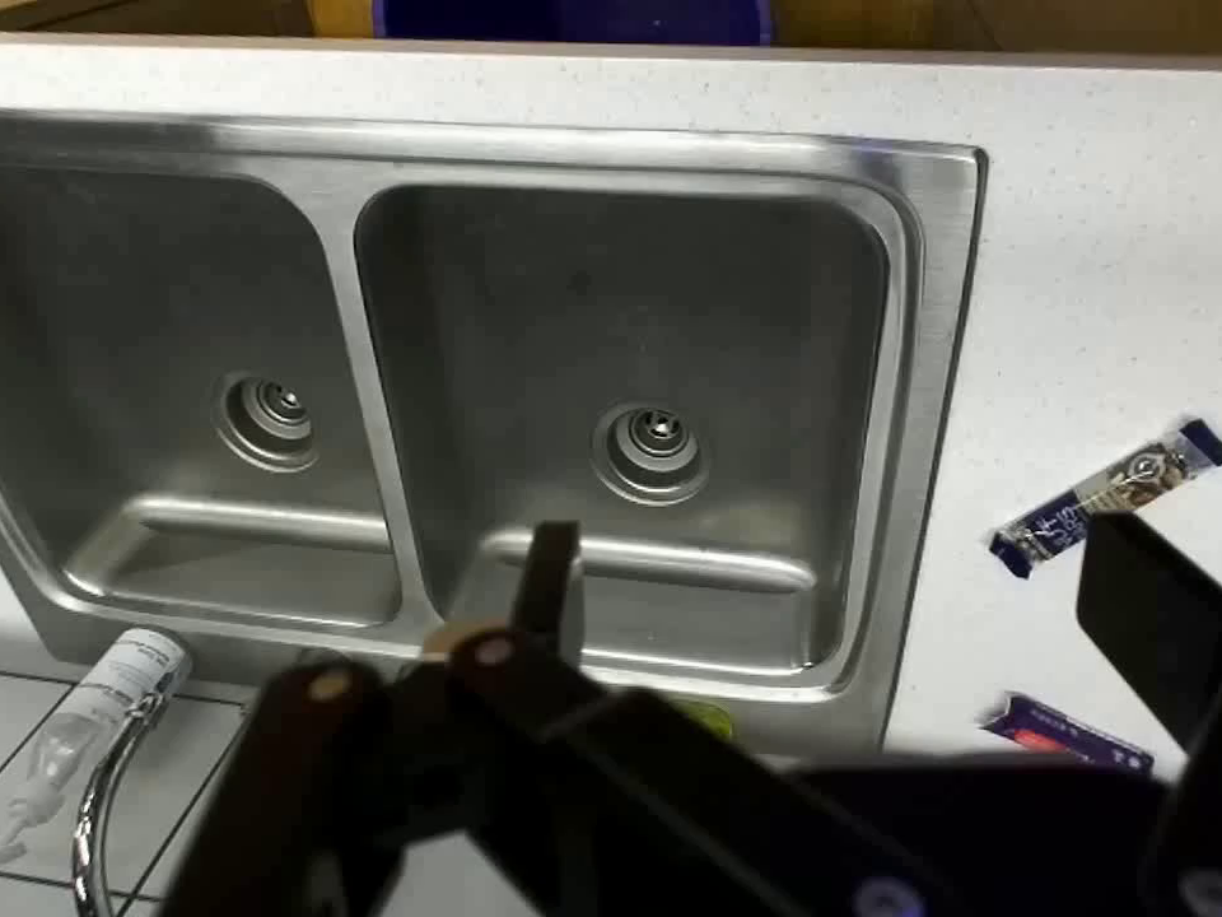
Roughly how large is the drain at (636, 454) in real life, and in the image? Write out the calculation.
Real size: about 10.5 cm
Edge pixels: (592, 454), (707, 454)
Size in pixels = 707 - 592 = 115 px
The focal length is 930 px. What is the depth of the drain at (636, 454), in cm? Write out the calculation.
Depth = focal length * real size / size in pixels = 930 * 10.5 / 115 = 84.9 cm
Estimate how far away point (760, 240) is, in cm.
70.7
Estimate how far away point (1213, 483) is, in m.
0.620
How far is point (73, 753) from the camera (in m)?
0.796
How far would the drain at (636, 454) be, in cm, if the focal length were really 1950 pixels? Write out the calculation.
Depth = focal length * real size / size in pixels = 1950 * 10.5 / 115 = 178.0 cm
